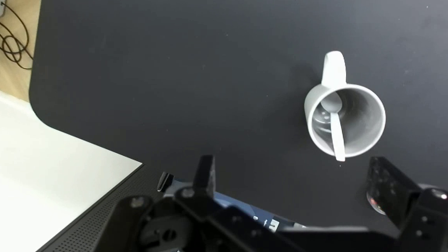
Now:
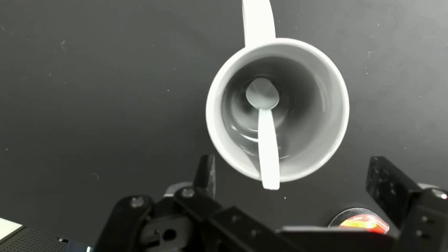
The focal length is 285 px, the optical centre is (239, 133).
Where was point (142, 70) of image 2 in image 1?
[251, 84]
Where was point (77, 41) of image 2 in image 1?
[212, 66]
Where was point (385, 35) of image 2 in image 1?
[418, 60]
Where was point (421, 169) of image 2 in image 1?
[439, 151]
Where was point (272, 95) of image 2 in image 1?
[337, 102]
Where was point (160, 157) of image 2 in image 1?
[259, 138]
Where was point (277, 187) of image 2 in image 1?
[343, 160]
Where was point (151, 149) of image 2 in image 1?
[254, 133]
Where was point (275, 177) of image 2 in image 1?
[343, 153]
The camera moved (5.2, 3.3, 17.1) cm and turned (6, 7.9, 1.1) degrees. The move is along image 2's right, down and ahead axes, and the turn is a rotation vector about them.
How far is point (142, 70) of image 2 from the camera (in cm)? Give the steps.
In image 1: (251, 84)
Lens distortion: small
With the camera's turn undone = (251, 84) rotated by (-6, -7.9, -1.1) degrees = (211, 114)
Shift in x = 211 - 142 = 69 px
Pixels from centre = 211 - 239 = -28 px
Depth = (focal length * move right - pixels from centre * move ahead) / shift = (285 * 5.2 - (-28) * 17.1) / 69 = (1482 - (-478.8)) / 69 = 1960.8 / 69 = 28.4 cm
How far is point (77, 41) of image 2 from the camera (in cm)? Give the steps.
In image 1: (212, 66)
Lens distortion: small
With the camera's turn undone = (212, 66) rotated by (-6, -7.9, -1.1) degrees = (171, 97)
Shift in x = 171 - 77 = 94 px
Pixels from centre = 171 - 239 = -68 px
Depth = (focal length * move right - pixels from centre * move ahead) / shift = (285 * 5.2 - (-68) * 17.1) / 94 = (1482 - (-1162.8)) / 94 = 2644.8 / 94 = 28.1 cm
